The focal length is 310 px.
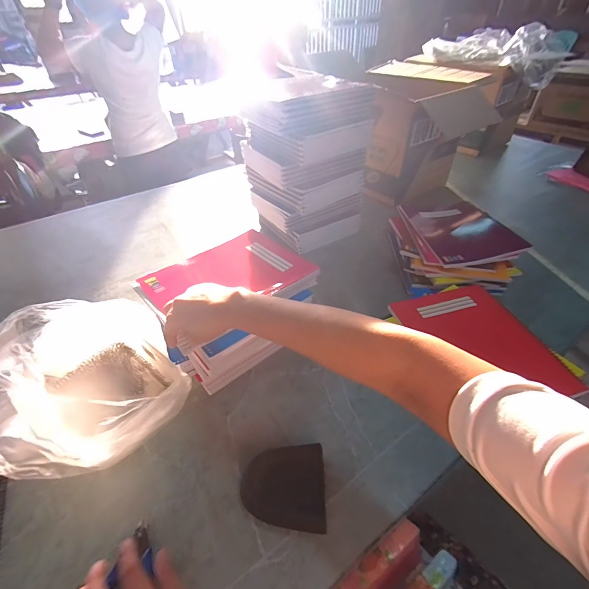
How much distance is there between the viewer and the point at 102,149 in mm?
2144

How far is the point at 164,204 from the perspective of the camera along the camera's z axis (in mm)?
1059

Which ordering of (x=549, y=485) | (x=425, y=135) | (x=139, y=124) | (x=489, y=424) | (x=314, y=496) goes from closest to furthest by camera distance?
(x=549, y=485)
(x=489, y=424)
(x=314, y=496)
(x=425, y=135)
(x=139, y=124)

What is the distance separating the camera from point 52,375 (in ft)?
1.74

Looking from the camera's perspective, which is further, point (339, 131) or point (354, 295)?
point (339, 131)

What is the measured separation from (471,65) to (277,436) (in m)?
1.41

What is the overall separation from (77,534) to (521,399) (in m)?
0.52

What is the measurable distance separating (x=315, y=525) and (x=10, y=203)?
172.4 centimetres

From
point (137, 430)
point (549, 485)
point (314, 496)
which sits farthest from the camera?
point (137, 430)

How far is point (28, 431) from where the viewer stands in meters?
0.41

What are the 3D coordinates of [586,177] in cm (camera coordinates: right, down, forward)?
(100.5, -40.2, 107.0)

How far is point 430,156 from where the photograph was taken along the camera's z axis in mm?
922

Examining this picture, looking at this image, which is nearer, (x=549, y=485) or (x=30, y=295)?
(x=549, y=485)

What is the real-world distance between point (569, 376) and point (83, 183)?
2.81 metres

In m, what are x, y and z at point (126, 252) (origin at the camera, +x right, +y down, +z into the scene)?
(-0.463, -0.115, 0.859)

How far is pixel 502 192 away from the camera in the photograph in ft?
3.98

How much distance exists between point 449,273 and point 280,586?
60.4 cm

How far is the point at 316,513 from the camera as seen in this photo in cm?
37.7

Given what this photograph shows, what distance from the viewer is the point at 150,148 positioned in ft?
5.48

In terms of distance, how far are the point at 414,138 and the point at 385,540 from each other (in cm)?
91.0

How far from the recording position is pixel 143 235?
3.033ft

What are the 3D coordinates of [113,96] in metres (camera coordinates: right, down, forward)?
(-0.890, -0.975, 1.535)
